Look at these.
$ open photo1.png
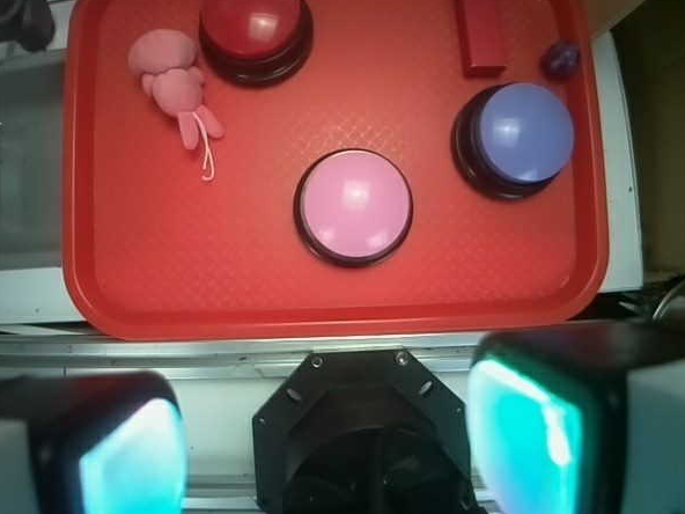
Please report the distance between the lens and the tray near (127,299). 0.275 m
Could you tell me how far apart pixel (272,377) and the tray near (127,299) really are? 0.123 m
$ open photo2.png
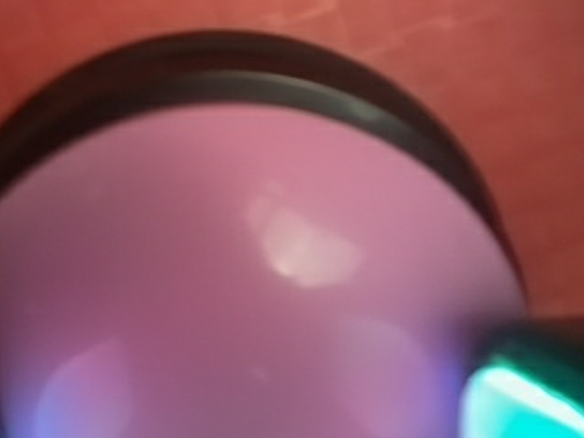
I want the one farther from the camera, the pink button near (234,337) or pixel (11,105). pixel (11,105)
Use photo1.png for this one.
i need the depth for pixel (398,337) 0.273 m
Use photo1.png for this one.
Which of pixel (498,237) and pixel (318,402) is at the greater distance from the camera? pixel (498,237)
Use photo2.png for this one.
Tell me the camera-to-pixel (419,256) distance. 0.065 m
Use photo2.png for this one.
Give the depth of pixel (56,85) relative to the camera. 0.082 m
